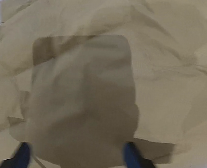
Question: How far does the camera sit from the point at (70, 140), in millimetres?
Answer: 144 millimetres

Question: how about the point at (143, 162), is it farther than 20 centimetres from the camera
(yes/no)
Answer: no

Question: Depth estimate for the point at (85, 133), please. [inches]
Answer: 5.6 inches

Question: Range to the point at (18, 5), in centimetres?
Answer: 21.8 centimetres

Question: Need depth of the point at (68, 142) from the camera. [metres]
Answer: 0.144 metres

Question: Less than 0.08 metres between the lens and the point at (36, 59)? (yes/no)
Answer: no

